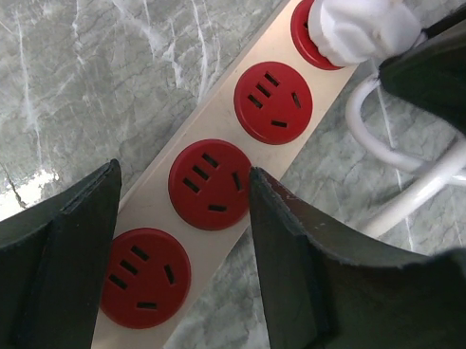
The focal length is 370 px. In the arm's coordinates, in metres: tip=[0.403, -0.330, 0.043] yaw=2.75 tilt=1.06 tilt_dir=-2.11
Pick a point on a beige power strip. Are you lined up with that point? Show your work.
Beige power strip: at (214, 122)
Where the gripper would land, going straight down: (184, 173)
Gap right in the image ≈ 0.013 m
Gap up in the image ≈ 0.021 m
Image right, in the arm's axes = (cos(yaw), sin(yaw)) = (cos(2.75), sin(2.75)) = (-0.924, 0.382)
Image up, in the arm's axes = (-sin(yaw), cos(yaw)) = (-0.382, -0.924)
Move = gap right · image right + gap up · image up = 0.013 · (-0.924, 0.382) + 0.021 · (-0.382, -0.924) = (-0.020, -0.014) m
New position = tip + move = (0.403, -0.330) + (-0.020, -0.014) = (0.383, -0.344) m
Distance to move = √((-0.020)² + (-0.014)²) = 0.024 m
Lined up (within 0.02 m)? 0.024 ≥ 0.02, so no
